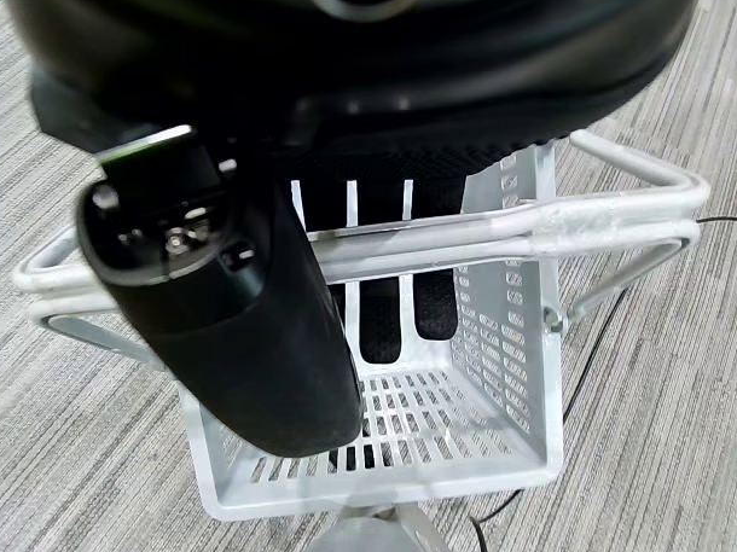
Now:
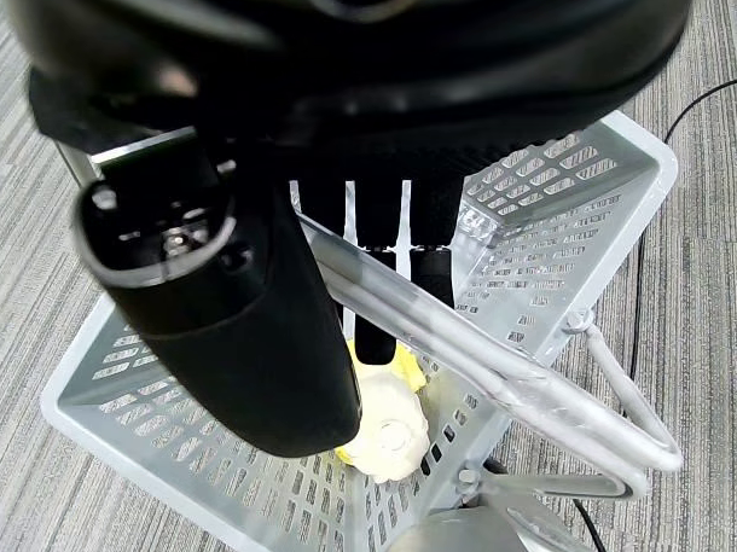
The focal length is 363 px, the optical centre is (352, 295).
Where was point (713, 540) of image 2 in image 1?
out of view
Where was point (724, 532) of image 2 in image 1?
out of view
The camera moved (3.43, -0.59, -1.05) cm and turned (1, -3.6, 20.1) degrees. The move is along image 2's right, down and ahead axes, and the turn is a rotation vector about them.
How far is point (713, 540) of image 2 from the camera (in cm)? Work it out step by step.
In image 1: out of view, so can't triangulate
Depth by eye ≈ 47.9 cm
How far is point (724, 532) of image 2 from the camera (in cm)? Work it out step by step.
In image 1: out of view, so can't triangulate
Depth by eye ≈ 48.0 cm
